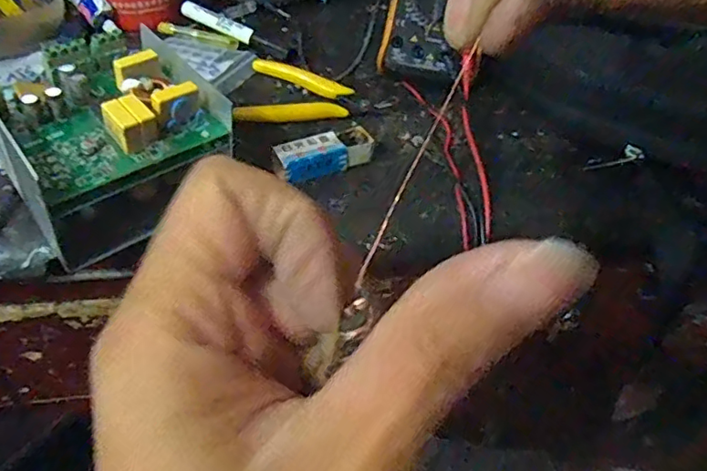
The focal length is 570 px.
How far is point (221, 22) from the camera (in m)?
0.542
